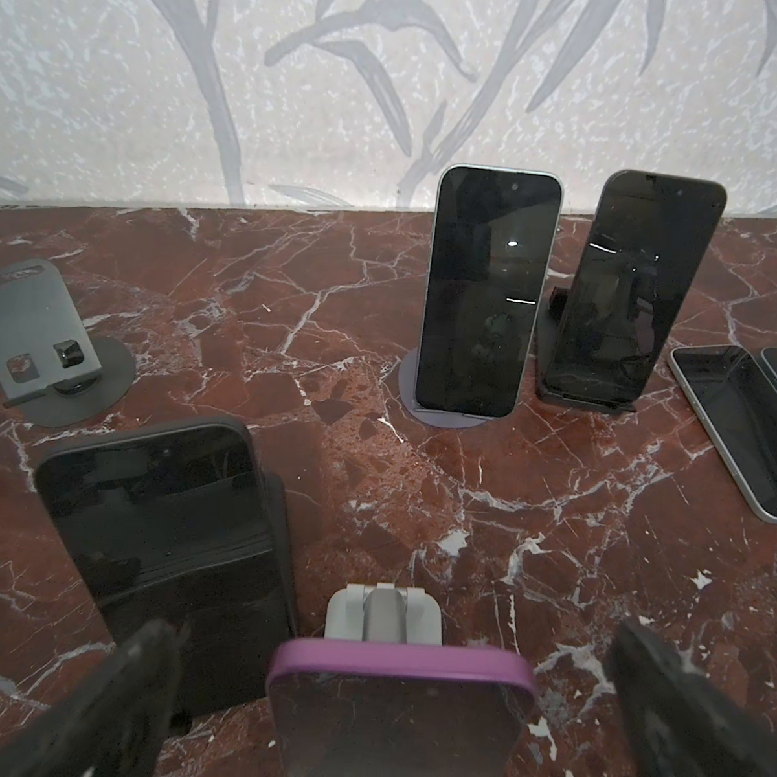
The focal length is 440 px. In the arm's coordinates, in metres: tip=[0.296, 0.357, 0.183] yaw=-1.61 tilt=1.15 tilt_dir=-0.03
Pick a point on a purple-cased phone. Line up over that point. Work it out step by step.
Purple-cased phone: pixel (401, 716)
Going straight down, the gripper lands at: (384, 660)
Gap right in the picture ≈ 0.004 m
Gap up in the picture ≈ -0.009 m
Picture right, in the arm's axes = (cos(yaw), sin(yaw)) = (cos(-1.61), sin(-1.61)) = (-0.039, -0.999)
Picture up, in the arm's axes = (-sin(yaw), cos(yaw)) = (0.999, -0.039)
Move = gap right × picture right + gap up × picture up = 0.004 × (-0.039, -0.999) + (-0.009) × (0.999, -0.039) = (-0.009, -0.004) m
Target = tip + move = (0.296, 0.357) + (-0.009, -0.004) = (0.287, 0.353) m
Distance to move = √((-0.009)² + (-0.004)²) = 0.010 m
Already lined up (within 0.02 m)? 0.010 < 0.02, so yes
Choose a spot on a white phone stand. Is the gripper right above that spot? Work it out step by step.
White phone stand: pixel (382, 614)
Going straight down, the gripper lands at: (384, 660)
Gap right in the picture ≈ -0.004 m
Gap up in the picture ≈ 0.038 m
Picture right, in the arm's axes = (cos(yaw), sin(yaw)) = (cos(-1.61), sin(-1.61)) = (-0.039, -0.999)
Picture up, in the arm's axes = (-sin(yaw), cos(yaw)) = (0.999, -0.039)
Move = gap right × picture right + gap up × picture up = -0.004 × (-0.039, -0.999) + 0.038 × (0.999, -0.039) = (0.038, 0.003) m
Target = tip + move = (0.296, 0.357) + (0.038, 0.003) = (0.334, 0.360) m
Distance to move = √(0.038² + 0.003²) = 0.038 m
Lined up (within 0.02 m)? 0.038 ≥ 0.02, so no
